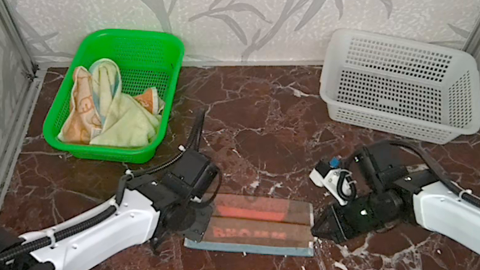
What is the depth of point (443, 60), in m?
1.15
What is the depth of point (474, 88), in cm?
106.7
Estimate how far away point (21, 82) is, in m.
1.26
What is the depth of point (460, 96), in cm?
109.7
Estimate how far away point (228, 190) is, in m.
1.00
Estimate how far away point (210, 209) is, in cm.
80.1
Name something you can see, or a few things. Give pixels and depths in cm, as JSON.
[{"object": "yellow green towel", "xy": [125, 121], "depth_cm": 103.8}, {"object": "white plastic basket", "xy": [429, 92], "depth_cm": 117.5}, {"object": "green plastic basket", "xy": [113, 101], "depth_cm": 106.6}, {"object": "peach patterned towel", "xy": [83, 122], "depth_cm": 103.4}]
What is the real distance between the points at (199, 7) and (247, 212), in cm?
52.4
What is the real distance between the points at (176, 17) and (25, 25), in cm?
38.9
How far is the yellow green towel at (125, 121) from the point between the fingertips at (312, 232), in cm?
47.7
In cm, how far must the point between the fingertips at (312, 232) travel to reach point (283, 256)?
8.5
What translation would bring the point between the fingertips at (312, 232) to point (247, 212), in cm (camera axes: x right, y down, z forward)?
-12.2, -2.3, 6.7
